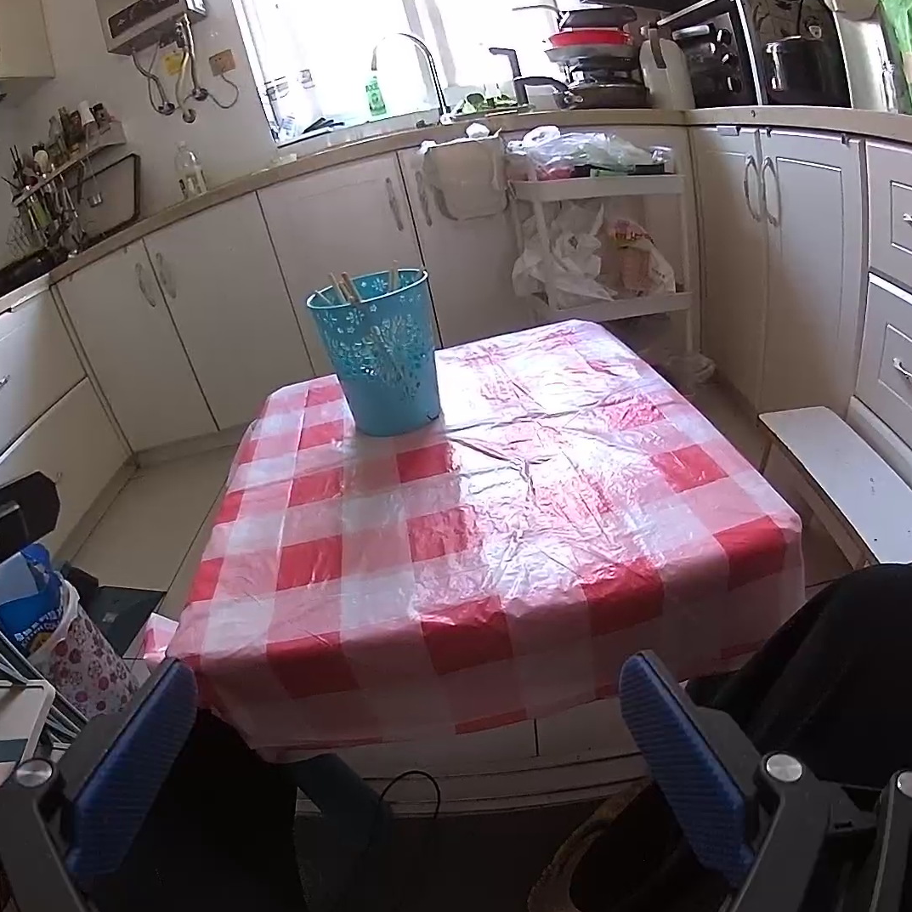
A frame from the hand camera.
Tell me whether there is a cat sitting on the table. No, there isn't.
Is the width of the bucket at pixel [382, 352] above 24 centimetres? no
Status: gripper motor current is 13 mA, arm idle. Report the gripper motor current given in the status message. The gripper motor current is 13 mA.
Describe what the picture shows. A kitchen with pale cabinets and a bright window surrounds a table with a red and white checkered cover, on which stands a blue perforated container holding a few sticks, with gripper parts visible in the foreground.
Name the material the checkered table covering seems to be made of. Thin, shiny plastic
